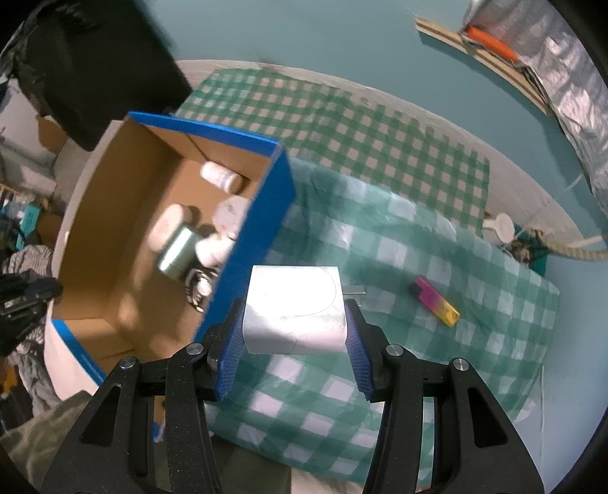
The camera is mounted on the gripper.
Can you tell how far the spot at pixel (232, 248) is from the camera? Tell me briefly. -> From the viewpoint of this photo, the spot at pixel (232, 248) is 0.166 m away.
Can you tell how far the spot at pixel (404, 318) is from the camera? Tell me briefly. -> From the viewpoint of this photo, the spot at pixel (404, 318) is 0.245 m away.
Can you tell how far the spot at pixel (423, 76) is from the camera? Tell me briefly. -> From the viewpoint of this photo, the spot at pixel (423, 76) is 0.464 m away.
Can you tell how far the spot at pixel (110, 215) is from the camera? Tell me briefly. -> From the viewpoint of this photo, the spot at pixel (110, 215) is 0.254 m away.
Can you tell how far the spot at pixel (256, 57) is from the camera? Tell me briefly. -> From the viewpoint of this photo, the spot at pixel (256, 57) is 0.672 m away.
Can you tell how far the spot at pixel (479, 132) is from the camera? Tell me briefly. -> From the viewpoint of this photo, the spot at pixel (479, 132) is 0.516 m away.
